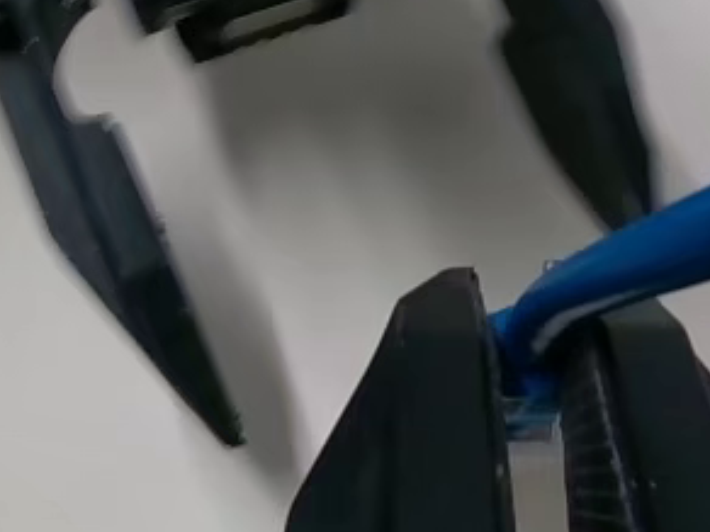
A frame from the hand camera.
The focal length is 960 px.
Seen from the camera, the surface at (599,180) lies at a depth of 6.3 in.
Seen from the camera, the surface at (446,234) lies at a depth of 7.1 in.
Seen from the camera, the surface at (312,163) lies at a depth of 7.7 in.
Seen from the camera, the surface at (341,207) lies at a depth of 7.4 in.
Seen from the camera, the surface at (154,290) lies at a depth of 5.7 in.
Seen from the camera, the surface at (402,156) lies at a depth of 7.5 in.
